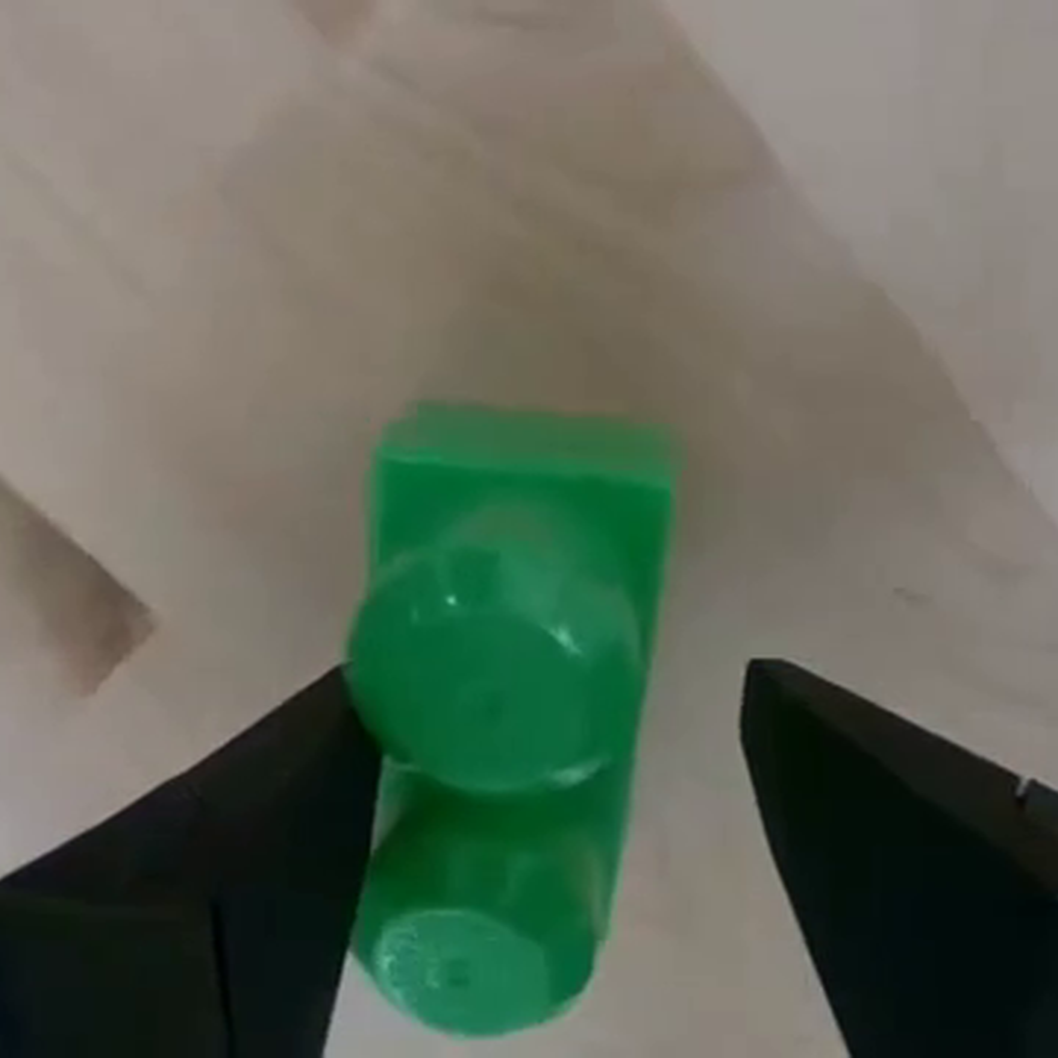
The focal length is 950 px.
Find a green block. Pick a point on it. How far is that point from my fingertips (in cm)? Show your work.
Where the fingertips would meet: pixel (560, 696), depth ~ 10.9 cm
Green block: pixel (509, 706), depth ~ 8.8 cm
Forward = object depth - fingertip depth = 8.8 - 10.9 = -2.1 cm
Right of the fingertips ~ -0.7 cm
Down from the fingertips ~ -0.3 cm
Straight-line distance = sqrt(forward**2 + right**2 + down**2) = sqrt((-2.1)**2 + (-0.7)**2 + (-0.3)**2) = 2.2 cm
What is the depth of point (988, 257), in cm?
10.3
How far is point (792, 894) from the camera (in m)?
0.09
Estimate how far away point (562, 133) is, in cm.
10.0
